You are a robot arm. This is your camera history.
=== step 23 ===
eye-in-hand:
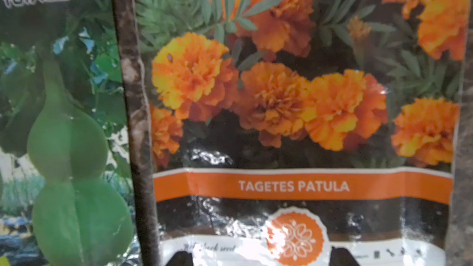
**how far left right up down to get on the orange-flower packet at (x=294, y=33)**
1.1 cm right; 6.7 cm up.

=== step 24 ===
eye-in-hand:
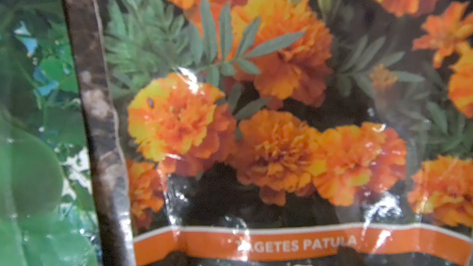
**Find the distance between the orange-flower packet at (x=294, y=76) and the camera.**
8.0 cm.

